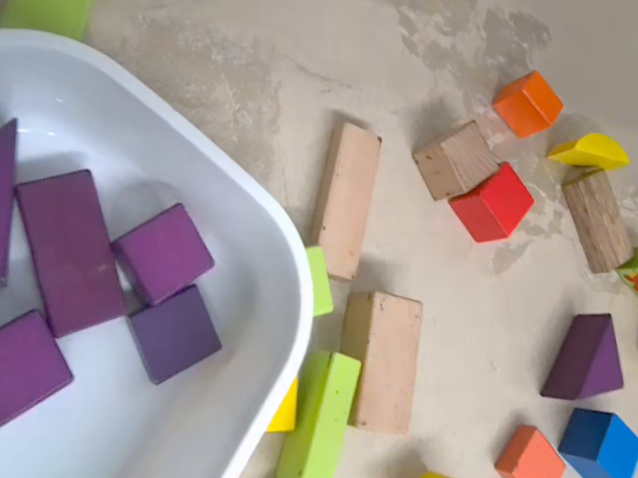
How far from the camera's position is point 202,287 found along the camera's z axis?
28.9 centimetres

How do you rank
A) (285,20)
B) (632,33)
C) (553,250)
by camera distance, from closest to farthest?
(285,20)
(553,250)
(632,33)

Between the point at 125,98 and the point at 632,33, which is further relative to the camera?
the point at 632,33

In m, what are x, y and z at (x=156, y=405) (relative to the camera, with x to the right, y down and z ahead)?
(-0.067, 0.064, 0.276)

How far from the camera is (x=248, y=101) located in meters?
0.31

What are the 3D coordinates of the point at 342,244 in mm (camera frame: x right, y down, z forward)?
(13, 1, 308)

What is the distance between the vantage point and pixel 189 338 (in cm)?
27.2

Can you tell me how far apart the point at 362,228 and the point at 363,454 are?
0.10 metres

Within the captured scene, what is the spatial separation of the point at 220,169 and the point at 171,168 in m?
0.03

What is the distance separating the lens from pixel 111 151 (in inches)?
10.71

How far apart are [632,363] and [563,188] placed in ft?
0.39

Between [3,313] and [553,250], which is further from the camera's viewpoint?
[553,250]

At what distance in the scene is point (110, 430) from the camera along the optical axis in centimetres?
27.0

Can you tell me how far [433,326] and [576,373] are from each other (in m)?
0.09

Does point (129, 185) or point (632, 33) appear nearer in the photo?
point (129, 185)

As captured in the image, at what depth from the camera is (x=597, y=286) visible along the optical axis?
395 mm

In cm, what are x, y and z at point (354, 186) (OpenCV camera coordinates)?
(1.9, -2.7, 31.4)

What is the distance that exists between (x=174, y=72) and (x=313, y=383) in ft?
0.49

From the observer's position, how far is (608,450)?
346 mm

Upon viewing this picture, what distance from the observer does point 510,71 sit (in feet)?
1.24

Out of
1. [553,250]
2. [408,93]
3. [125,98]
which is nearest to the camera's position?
[125,98]

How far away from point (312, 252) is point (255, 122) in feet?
0.23

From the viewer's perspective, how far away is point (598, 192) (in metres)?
0.38
